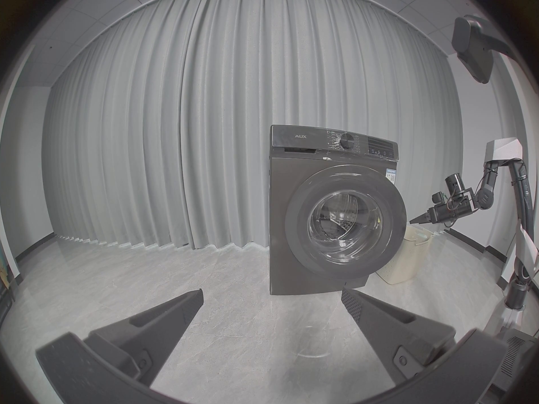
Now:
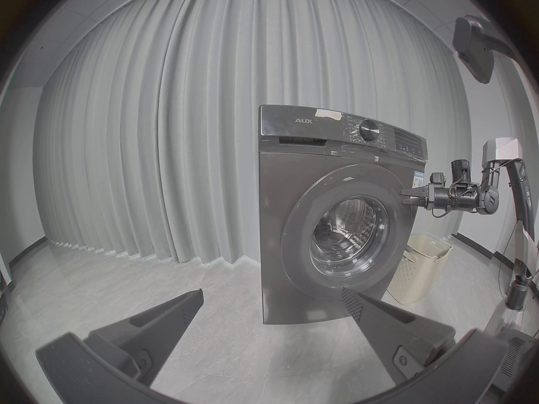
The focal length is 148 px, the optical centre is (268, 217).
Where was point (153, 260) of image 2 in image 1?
[170, 248]
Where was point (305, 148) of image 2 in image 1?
[301, 155]
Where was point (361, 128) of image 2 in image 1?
[341, 139]
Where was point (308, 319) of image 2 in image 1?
[307, 292]
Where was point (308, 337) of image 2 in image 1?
[307, 305]
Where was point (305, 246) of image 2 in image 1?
[303, 223]
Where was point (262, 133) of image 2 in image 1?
[273, 145]
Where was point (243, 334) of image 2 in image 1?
[253, 303]
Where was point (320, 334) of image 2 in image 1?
[317, 303]
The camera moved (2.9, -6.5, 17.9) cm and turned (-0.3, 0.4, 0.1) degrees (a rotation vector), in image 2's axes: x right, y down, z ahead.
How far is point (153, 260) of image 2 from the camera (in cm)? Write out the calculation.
Same point in image 1: (170, 248)
Lens distortion: too large to triangulate
Depth by eye: about 101.9 cm
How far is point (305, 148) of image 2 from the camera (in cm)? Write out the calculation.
Same point in image 1: (301, 155)
Lens distortion: small
With the camera's turn undone = (301, 155) rotated by (0.3, -0.4, -0.1) degrees = (300, 154)
Parallax in y = 154 - 148 = 6 px, too small to triangulate
Depth by eye: about 34.3 cm
